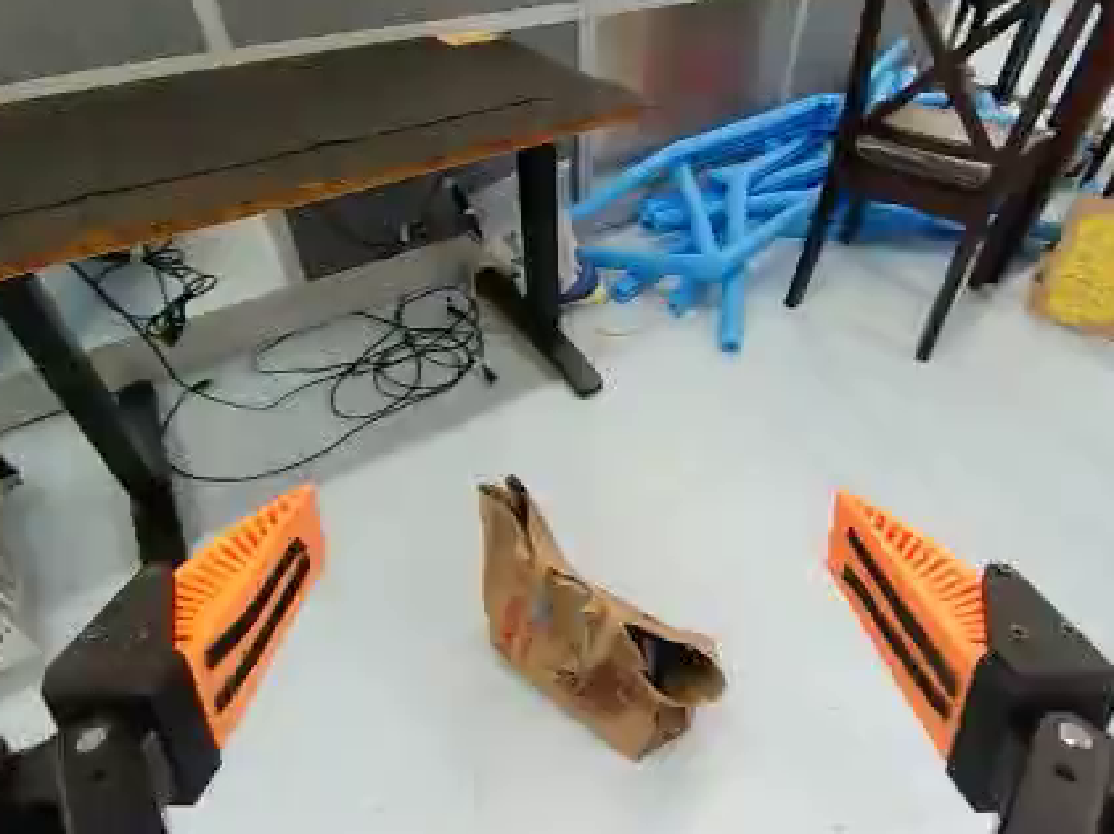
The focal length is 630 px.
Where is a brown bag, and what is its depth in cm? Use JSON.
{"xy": [557, 639], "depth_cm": 86.1}
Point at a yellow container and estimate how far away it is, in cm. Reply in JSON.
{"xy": [1104, 266], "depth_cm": 158.1}
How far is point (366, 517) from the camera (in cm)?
122.5
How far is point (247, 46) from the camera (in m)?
1.283
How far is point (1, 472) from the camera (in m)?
1.172
